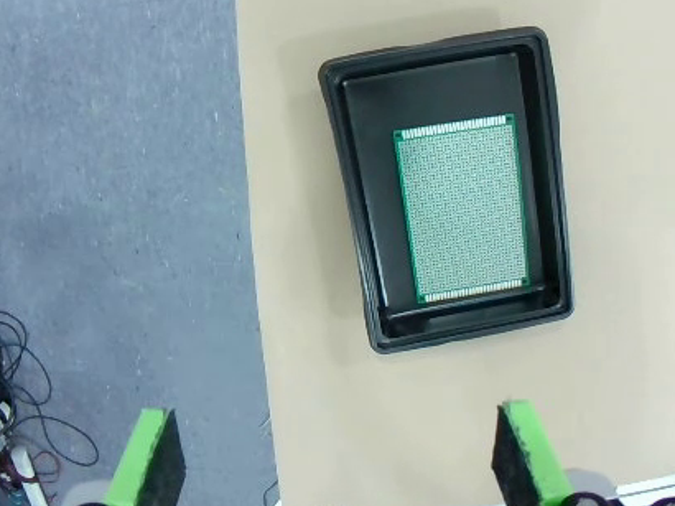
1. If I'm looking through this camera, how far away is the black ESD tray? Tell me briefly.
About 36.0 centimetres from the camera.
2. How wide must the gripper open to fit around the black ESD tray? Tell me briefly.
Around 13.4 centimetres, I'd say.
